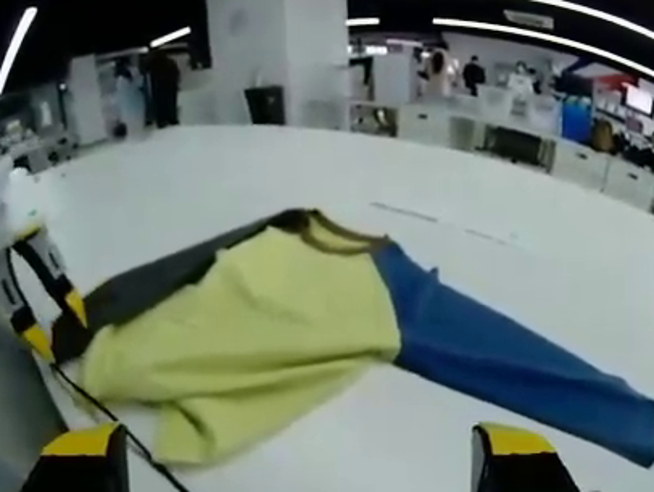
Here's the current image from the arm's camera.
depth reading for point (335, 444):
22.5 cm.
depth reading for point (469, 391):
26.3 cm.
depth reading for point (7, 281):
21.3 cm.
